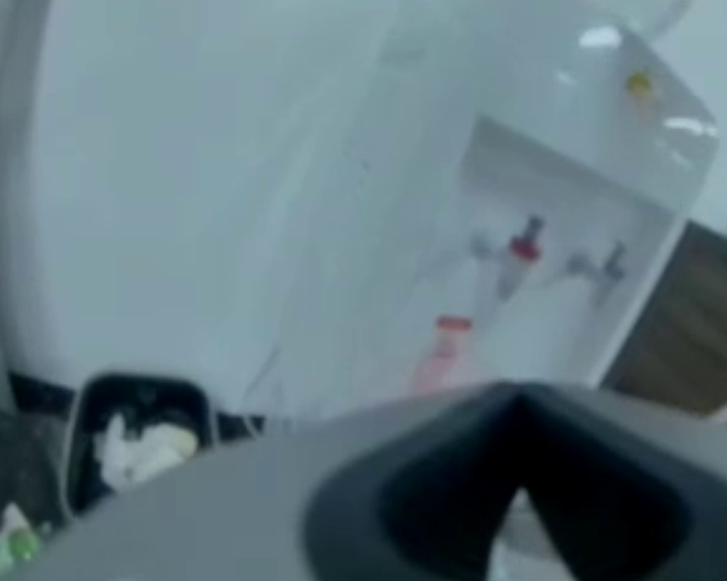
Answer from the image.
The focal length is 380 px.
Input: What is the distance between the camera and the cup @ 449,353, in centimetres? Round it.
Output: About 33cm.
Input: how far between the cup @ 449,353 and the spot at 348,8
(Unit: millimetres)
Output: About 446mm.
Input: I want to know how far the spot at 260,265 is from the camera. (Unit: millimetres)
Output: About 617mm.
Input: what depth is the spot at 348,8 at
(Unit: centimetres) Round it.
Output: About 43cm.
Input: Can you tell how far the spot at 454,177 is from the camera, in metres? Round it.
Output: About 0.23m.
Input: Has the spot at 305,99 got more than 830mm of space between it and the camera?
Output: No.
